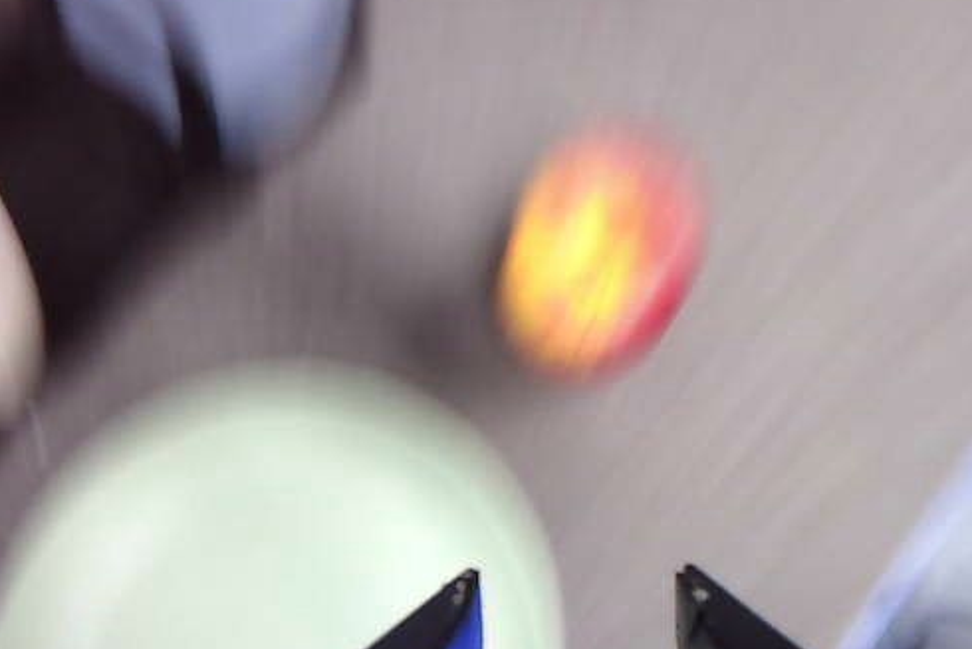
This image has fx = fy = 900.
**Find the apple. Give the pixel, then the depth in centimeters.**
[596, 253], 31.2 cm

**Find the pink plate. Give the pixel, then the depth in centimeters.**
Not visible

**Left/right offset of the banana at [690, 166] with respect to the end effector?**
Not in view

